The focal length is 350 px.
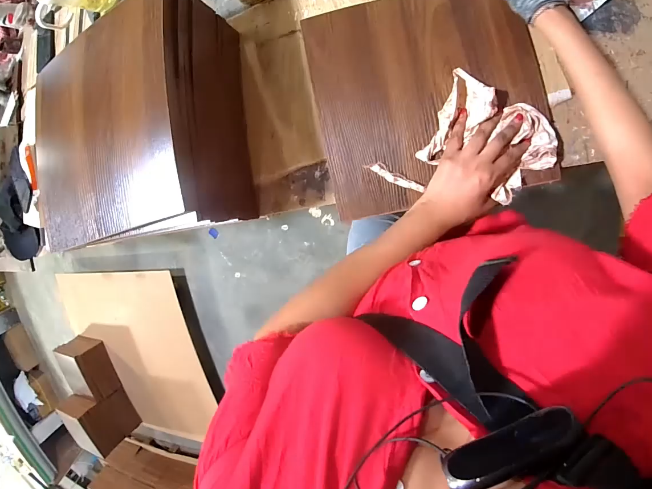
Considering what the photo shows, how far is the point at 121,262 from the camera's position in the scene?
77.73 inches

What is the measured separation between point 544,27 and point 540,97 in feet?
0.450

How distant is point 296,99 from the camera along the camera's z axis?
500 mm

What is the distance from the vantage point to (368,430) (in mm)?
179

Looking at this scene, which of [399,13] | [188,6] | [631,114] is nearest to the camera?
[631,114]

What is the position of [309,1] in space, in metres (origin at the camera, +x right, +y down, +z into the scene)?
(-0.038, -0.388, 0.466)

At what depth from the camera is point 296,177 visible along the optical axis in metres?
0.525

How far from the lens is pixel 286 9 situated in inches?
18.78

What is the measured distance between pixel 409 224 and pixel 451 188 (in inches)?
2.95

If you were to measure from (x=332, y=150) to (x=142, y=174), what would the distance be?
267 mm

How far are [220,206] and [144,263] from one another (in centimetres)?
170.9

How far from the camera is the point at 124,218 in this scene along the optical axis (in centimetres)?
38.9

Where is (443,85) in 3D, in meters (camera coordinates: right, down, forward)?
(0.160, -0.220, 0.431)

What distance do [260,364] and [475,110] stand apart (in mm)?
402

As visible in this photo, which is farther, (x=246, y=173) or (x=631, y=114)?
(x=246, y=173)

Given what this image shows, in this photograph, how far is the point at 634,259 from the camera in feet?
0.738

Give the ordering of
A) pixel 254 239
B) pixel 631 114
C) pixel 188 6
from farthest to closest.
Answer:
pixel 254 239
pixel 188 6
pixel 631 114

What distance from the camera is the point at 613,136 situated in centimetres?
26.0

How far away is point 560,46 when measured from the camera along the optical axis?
276mm

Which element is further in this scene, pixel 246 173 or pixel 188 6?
pixel 246 173

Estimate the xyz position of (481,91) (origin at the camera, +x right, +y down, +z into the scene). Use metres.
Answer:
(0.204, -0.202, 0.399)

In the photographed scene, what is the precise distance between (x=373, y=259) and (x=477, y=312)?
203 mm
